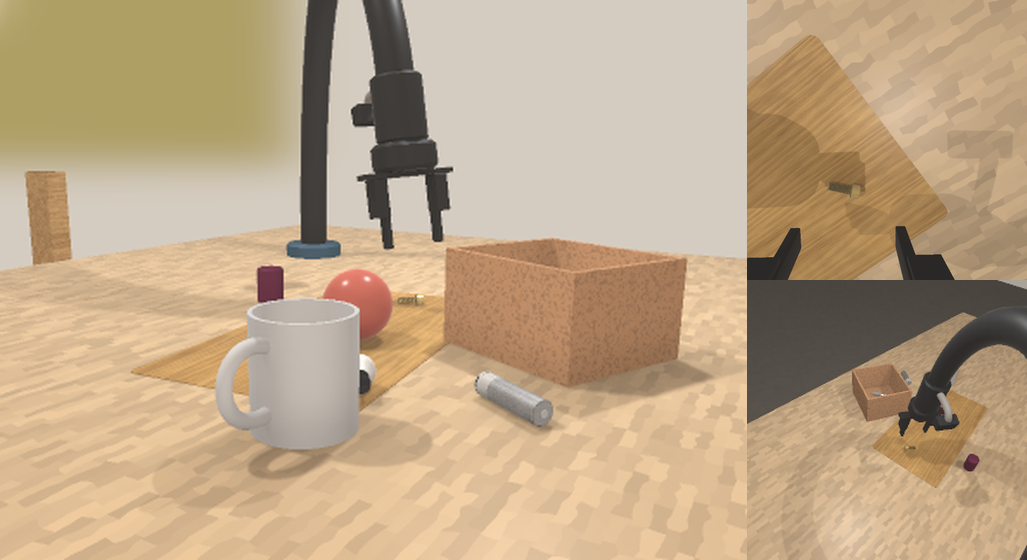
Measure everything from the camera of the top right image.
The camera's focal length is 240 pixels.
How much farther from the viewer is the bolt near (846, 189) than the surface at (748, 76)? Answer in a sentence. Seen from the camera, the bolt near (846, 189) lies further off than the surface at (748, 76) by about 30 mm.
How much farther from the viewer is the surface at (930, 163) than the surface at (803, 96)? Answer in a sentence. Seen from the camera, the surface at (930, 163) lies further off than the surface at (803, 96) by about 36 mm.
How much farther from the viewer is the surface at (1001, 64) than the surface at (761, 65)? Answer in a sentence. Seen from the camera, the surface at (1001, 64) lies further off than the surface at (761, 65) by about 33 mm.
distance from camera to the surface at (1003, 81)? Answer in a sentence. The image puts the surface at (1003, 81) at a depth of 218 mm.
Checking: how far is the surface at (868, 209) from my camera right now? Tell me briefly. The surface at (868, 209) is at a depth of 229 mm.
